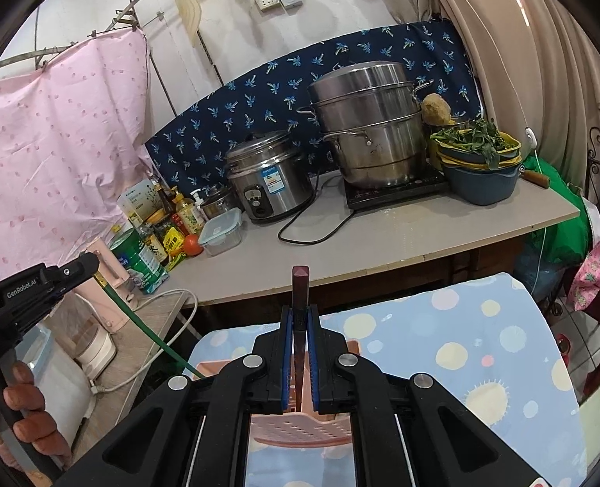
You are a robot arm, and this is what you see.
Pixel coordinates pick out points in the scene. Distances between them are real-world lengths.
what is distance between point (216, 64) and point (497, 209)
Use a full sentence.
The vector from point (216, 64) to point (497, 209) has a length of 46 inches.

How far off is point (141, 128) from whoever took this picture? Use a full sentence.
The estimated depth of point (141, 128) from the camera is 35 inches.

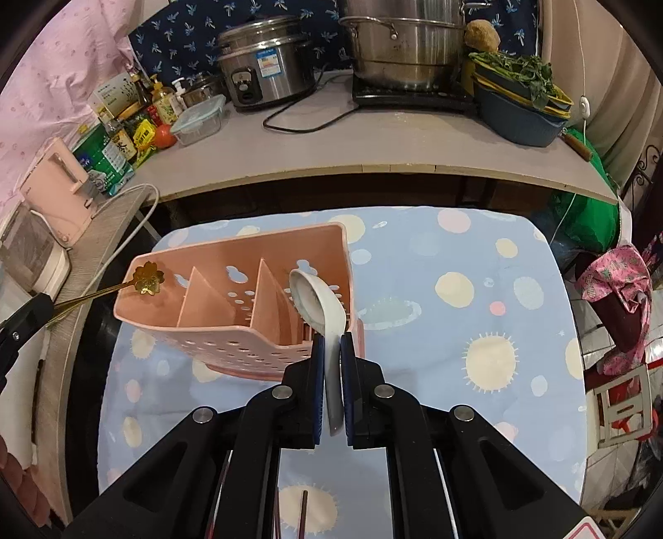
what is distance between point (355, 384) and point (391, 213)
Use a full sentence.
The vector from point (355, 384) to point (391, 213) has a length of 12 inches.

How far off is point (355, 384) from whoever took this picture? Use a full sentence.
The estimated depth of point (355, 384) from the camera is 3 inches.

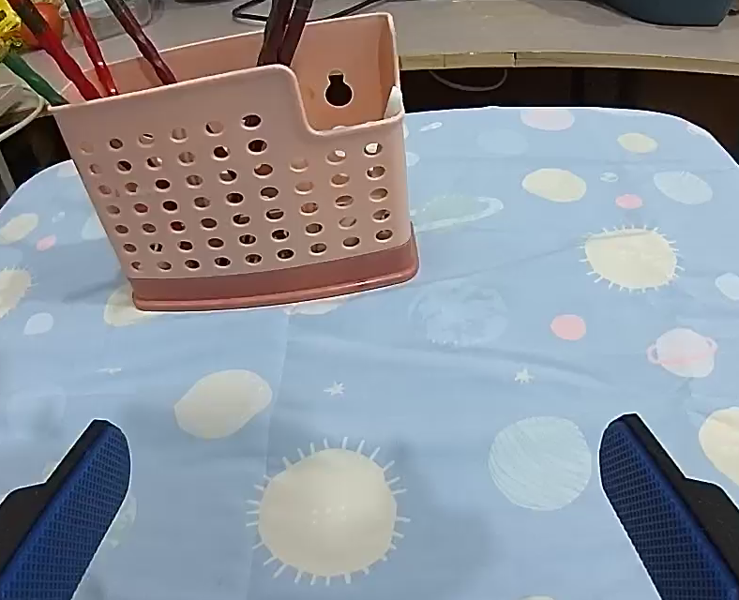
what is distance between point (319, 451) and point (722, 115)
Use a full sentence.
The vector from point (319, 451) to point (722, 115) has a length of 29 inches.

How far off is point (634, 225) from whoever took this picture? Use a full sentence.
The estimated depth of point (634, 225) from the camera is 14 inches.

